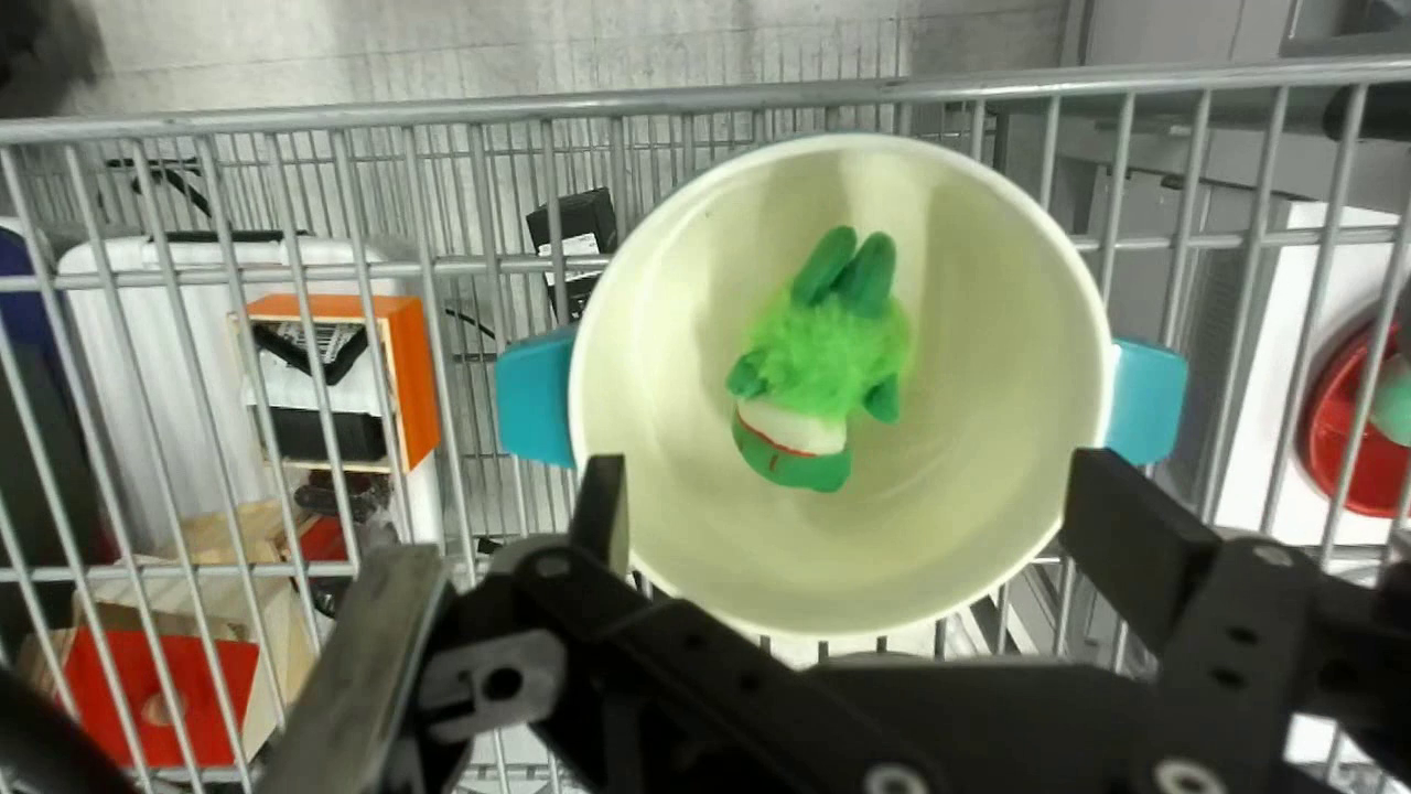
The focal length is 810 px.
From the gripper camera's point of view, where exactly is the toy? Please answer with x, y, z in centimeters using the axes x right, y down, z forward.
[3.2, -0.9, 21.4]
